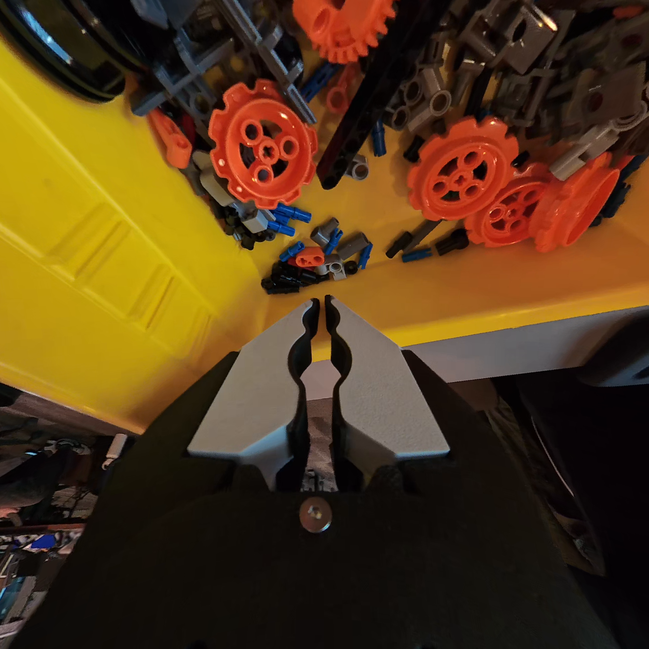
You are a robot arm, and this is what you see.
Say which is nearer to the lens: the surface at 61,557 or the black tire at 63,52.
the black tire at 63,52
How far off is the surface at 637,324 from whoever took this picture? In cm, please.
around 20.4 cm
Depth reading at the surface at 212,292? In cm, please.
around 12.2 cm
Compute the depth of the surface at 149,410 in camera coordinates. In cm, please.
around 8.7 cm
between the surface at 389,291 and the surface at 271,391 which is further from camera
the surface at 389,291
Say how far the surface at 212,292 is from the black tire at 63,52. In cm, please.
around 7.7 cm
